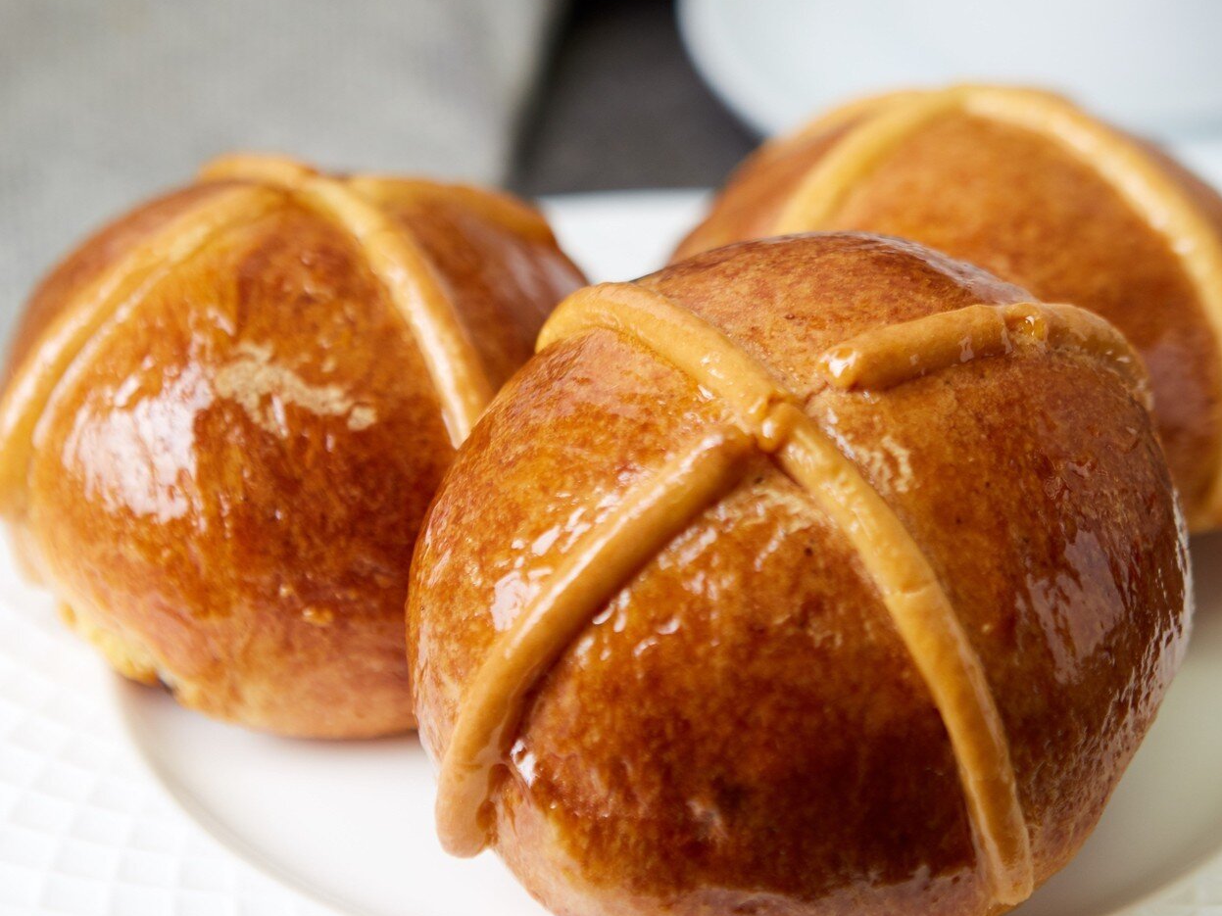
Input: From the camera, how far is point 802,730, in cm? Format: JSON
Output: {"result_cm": 27.7}
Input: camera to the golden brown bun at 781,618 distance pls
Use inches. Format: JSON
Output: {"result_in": 11.0}
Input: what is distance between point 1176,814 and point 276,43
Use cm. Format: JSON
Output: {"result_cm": 28.0}
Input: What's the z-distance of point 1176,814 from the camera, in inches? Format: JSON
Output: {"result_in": 13.0}
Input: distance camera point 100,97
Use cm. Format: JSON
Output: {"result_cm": 52.5}
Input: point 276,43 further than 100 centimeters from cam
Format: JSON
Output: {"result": false}
